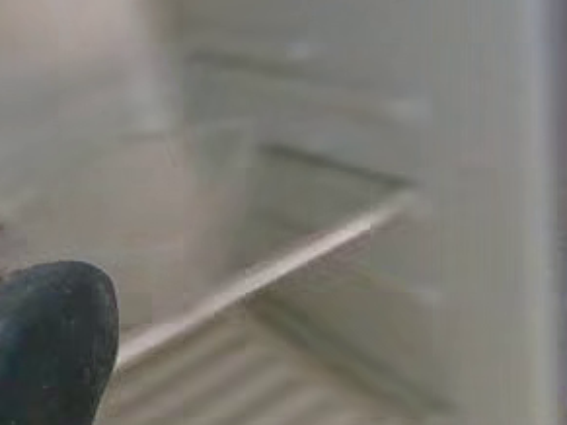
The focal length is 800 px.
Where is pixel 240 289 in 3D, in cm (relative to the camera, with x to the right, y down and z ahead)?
(-2.0, 3.7, 38.5)

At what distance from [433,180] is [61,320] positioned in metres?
0.407

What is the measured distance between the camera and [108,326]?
4.02 inches

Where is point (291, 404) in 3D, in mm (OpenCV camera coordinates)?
(6, 137, 563)

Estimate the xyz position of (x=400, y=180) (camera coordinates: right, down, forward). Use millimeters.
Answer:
(73, -20, 496)

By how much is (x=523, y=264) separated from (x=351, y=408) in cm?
17.5

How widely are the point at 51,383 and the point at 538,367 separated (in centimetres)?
43.2

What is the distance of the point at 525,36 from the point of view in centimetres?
38.4

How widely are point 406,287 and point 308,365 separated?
10.7 cm

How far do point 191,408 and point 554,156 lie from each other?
320 mm

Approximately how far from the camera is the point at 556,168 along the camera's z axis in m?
0.400

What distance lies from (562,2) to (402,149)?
0.146 metres

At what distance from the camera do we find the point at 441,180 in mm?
468

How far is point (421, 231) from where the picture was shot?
19.75 inches

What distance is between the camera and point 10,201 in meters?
0.590

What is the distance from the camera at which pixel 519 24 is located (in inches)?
15.13

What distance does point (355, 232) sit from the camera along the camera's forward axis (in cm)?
47.1

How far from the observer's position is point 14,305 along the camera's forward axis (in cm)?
8.1
